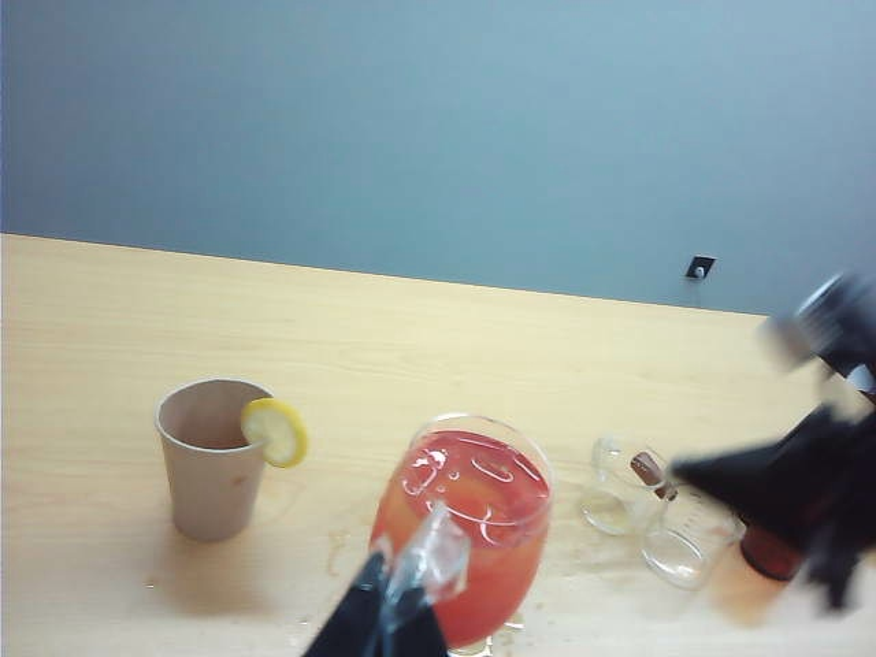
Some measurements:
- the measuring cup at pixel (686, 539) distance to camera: 54.1 centimetres
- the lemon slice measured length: 4.7 centimetres
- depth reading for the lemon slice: 39.0 centimetres
